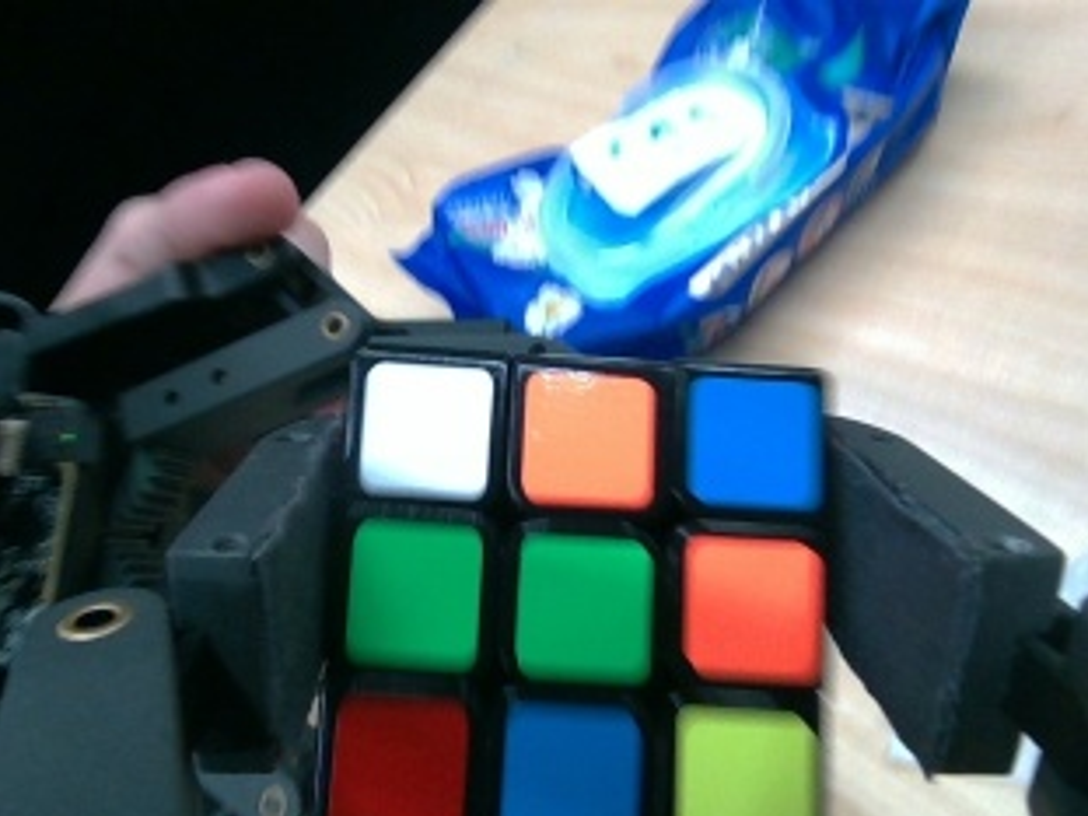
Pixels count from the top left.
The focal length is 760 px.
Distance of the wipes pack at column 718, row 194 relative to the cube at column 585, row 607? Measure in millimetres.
I get 214 millimetres.
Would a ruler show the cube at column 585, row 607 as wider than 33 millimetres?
no
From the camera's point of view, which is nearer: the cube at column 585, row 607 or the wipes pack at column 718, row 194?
Should be the cube.
